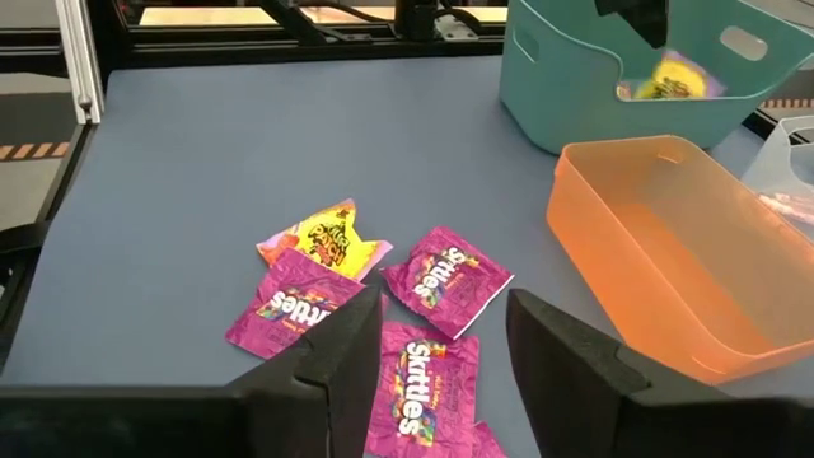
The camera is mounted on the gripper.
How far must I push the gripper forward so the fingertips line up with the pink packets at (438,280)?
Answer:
16.5 cm ahead.
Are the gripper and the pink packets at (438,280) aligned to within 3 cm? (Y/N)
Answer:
N
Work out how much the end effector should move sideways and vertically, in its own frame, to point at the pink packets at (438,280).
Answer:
It's 0.9 cm right and 8.0 cm down in the gripper's frame.
